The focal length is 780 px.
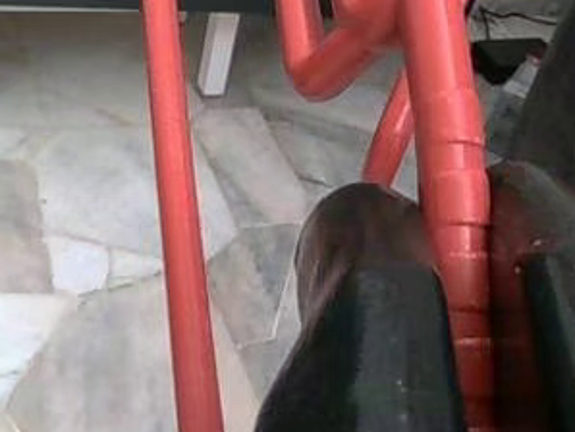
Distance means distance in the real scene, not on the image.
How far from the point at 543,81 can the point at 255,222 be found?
0.451m

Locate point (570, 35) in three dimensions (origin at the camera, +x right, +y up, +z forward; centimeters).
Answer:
(33.4, 21.3, 91.2)

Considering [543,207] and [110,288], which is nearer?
[543,207]

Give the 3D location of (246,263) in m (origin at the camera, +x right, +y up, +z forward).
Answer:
(-0.058, -0.067, 1.087)

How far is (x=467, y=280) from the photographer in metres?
0.080

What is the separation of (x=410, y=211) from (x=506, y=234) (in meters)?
0.011

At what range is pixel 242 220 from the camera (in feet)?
3.767

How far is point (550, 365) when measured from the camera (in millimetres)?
61

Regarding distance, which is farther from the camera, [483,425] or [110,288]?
[110,288]

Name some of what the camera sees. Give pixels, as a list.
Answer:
- hanger (438, 47)

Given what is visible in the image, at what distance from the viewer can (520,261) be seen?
0.237ft

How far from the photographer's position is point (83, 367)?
0.897m

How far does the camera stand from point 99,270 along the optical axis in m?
1.007

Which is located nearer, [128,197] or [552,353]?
[552,353]

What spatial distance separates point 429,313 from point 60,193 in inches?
42.33

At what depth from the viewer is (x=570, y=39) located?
91.2 cm

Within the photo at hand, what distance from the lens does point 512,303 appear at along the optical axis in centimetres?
7.1

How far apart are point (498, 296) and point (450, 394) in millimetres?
19
